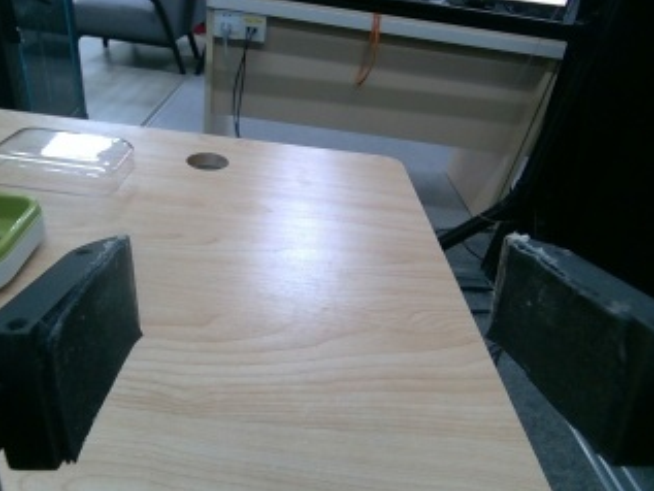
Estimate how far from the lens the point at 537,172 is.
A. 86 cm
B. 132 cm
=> B
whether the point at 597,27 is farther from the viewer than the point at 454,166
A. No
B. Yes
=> A
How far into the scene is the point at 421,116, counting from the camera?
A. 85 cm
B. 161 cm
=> B
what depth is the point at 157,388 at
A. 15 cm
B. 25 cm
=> B
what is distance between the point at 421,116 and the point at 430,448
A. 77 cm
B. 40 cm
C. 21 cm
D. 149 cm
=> D
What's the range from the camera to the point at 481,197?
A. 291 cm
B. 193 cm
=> B
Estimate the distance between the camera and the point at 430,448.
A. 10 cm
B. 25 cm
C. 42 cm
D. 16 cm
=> B
